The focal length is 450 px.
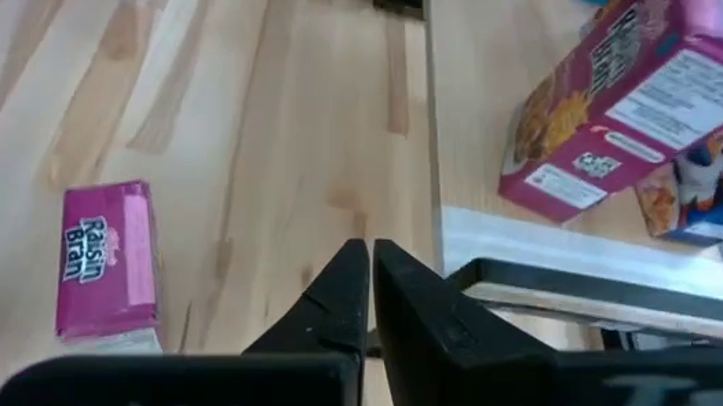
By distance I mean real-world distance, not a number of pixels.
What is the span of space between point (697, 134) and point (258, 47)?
0.380m

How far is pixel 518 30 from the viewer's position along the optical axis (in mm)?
347

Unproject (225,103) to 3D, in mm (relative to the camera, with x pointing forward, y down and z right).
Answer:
(405, -92, -127)

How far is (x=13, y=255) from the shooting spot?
0.292 meters

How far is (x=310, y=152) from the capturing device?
41.1 cm

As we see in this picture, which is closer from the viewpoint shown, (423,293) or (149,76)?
(423,293)

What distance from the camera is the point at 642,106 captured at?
18.7 centimetres

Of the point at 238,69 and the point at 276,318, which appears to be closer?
the point at 276,318

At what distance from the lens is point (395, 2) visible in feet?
1.783

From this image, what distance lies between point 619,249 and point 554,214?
0.049 m

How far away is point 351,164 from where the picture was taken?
42.0cm

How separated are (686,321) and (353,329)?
0.765 feet

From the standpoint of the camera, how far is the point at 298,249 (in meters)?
0.364

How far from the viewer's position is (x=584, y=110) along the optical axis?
208mm

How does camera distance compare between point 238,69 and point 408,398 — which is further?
point 238,69

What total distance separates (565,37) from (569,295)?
0.246m

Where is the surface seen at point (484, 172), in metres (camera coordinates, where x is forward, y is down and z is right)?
(0.265, -0.018, 0.071)
